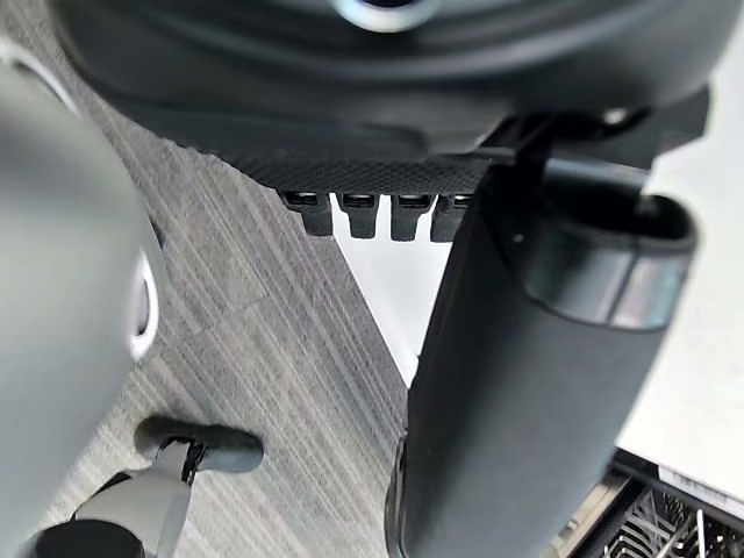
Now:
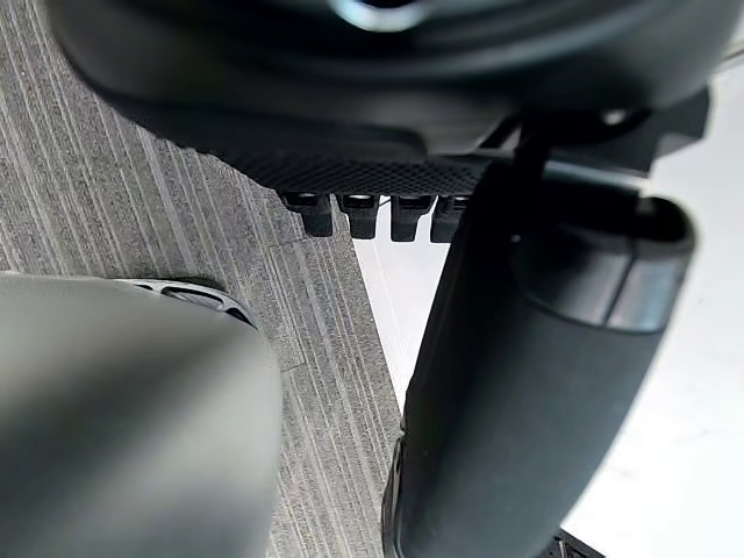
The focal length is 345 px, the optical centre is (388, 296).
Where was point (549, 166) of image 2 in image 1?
on the gripper
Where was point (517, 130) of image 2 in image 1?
on the gripper
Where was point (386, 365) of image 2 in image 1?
[357, 285]
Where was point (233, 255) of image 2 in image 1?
[154, 186]
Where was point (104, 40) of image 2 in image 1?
on the gripper
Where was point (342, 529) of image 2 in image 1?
[340, 445]
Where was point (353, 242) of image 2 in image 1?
hidden
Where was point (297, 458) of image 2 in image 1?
[281, 389]
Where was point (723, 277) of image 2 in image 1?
hidden
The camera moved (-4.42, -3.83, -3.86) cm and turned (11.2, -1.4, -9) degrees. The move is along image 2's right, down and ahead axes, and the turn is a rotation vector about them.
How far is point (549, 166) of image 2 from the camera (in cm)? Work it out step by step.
Same point in image 1: it moves with the camera, so can't triangulate
Depth ≈ 4.4 cm
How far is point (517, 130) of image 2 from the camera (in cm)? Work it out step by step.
Same point in image 1: it moves with the camera, so can't triangulate
Depth ≈ 5.0 cm
